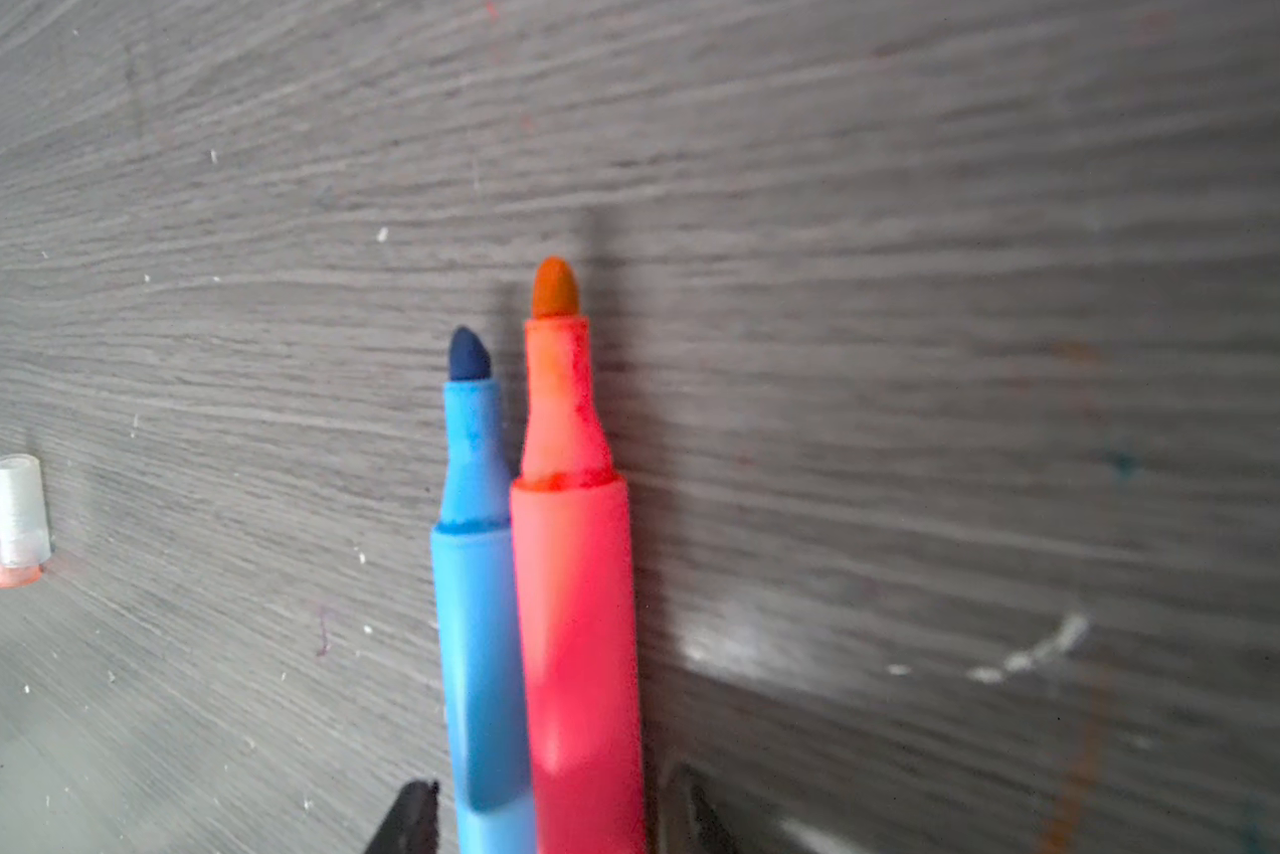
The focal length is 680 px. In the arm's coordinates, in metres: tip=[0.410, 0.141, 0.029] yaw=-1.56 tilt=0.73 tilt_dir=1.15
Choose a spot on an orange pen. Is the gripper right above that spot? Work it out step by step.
Orange pen: at (567, 495)
Spot straight below the gripper: (548, 815)
Gap right in the image ≈ 0.004 m
Gap up in the image ≈ 0.045 m
Image right, in the arm's axes = (cos(yaw), sin(yaw)) = (cos(-1.56), sin(-1.56)) = (0.011, -1.000)
Image up, in the arm's axes = (-sin(yaw), cos(yaw)) = (1.000, 0.011)
Move = gap right × image right + gap up × image up = 0.004 × (0.011, -1.000) + 0.045 × (1.000, 0.011) = (0.045, -0.004) m
Target = tip + move = (0.410, 0.141) + (0.045, -0.004) = (0.455, 0.137) m
Distance to move = √(0.045² + (-0.004)²) = 0.045 m
Lined up (within 0.02 m)? 0.045 ≥ 0.02, so no
